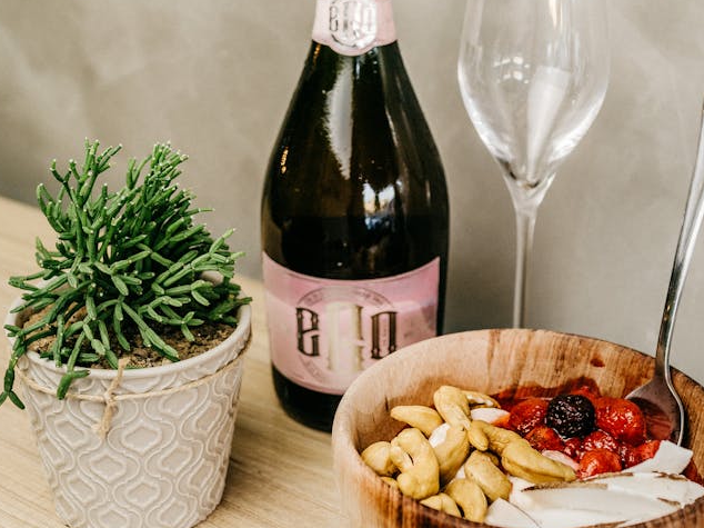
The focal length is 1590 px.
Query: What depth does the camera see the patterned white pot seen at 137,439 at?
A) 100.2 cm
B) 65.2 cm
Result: B
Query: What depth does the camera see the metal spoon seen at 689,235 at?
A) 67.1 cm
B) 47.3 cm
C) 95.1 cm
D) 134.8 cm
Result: A
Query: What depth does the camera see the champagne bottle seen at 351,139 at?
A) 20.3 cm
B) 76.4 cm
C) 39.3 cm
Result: B
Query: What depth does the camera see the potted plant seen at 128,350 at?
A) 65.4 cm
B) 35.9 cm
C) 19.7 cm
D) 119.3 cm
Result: A
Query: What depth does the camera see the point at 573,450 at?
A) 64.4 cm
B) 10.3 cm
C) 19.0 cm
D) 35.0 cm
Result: A
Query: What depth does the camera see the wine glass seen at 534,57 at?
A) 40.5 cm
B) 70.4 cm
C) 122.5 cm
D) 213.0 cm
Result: B
